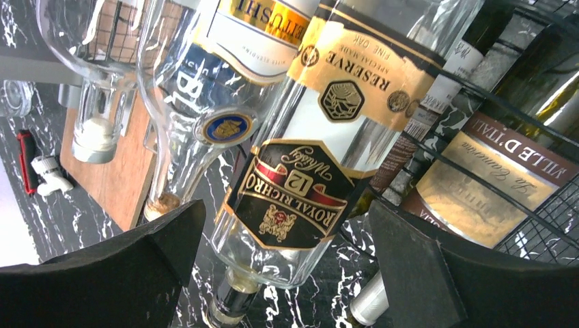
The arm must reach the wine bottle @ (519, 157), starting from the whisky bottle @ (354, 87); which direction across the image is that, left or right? right
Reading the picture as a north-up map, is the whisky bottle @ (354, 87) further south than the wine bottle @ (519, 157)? no
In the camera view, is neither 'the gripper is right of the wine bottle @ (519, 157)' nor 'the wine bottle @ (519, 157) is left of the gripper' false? no
